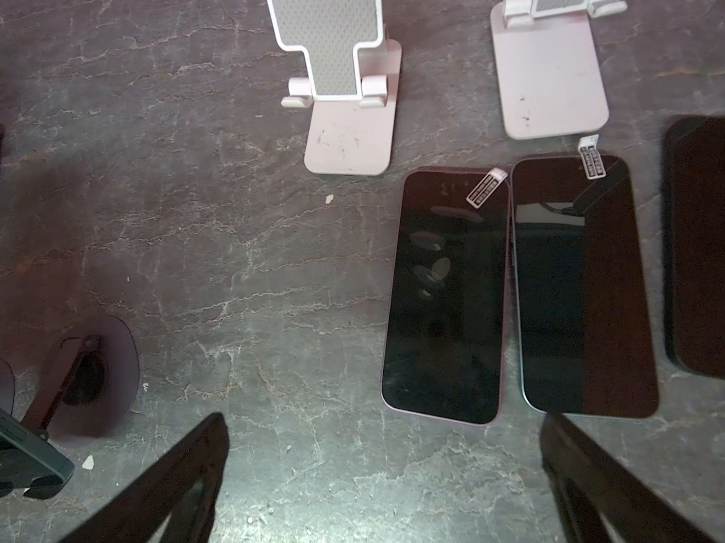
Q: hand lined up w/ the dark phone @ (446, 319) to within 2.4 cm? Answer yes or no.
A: no
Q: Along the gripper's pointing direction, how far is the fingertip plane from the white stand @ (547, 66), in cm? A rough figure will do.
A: 20 cm
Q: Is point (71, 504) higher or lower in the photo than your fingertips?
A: lower
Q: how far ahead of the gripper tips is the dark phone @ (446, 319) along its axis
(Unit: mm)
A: 98 mm
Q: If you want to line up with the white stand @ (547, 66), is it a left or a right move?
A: right
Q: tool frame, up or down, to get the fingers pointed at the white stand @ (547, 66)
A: up
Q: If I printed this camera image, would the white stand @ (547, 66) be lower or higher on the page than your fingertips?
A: higher
